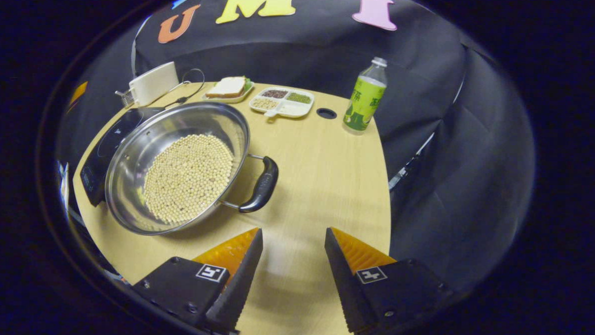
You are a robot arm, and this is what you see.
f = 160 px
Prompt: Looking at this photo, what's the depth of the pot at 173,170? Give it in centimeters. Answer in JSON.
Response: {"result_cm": 23.9}

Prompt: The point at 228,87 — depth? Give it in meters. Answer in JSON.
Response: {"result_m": 0.403}

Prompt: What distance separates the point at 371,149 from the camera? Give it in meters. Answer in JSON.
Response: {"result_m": 0.333}

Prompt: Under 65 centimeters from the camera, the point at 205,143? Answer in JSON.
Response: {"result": true}

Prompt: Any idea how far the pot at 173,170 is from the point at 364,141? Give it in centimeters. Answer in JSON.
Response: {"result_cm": 41.3}

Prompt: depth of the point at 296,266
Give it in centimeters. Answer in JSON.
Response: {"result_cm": 17.3}

